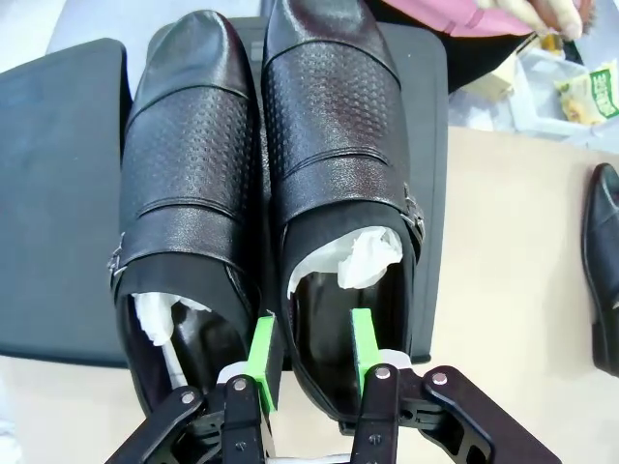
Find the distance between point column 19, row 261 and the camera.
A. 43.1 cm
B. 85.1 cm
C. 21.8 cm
C. 21.8 cm

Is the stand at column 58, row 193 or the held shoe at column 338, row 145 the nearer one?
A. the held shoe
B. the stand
A. the held shoe

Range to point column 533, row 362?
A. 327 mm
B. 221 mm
A. 327 mm

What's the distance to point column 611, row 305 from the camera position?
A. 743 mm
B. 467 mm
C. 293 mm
C. 293 mm

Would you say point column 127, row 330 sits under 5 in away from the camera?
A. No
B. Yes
A. No

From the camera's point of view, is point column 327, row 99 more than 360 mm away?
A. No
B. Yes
A. No

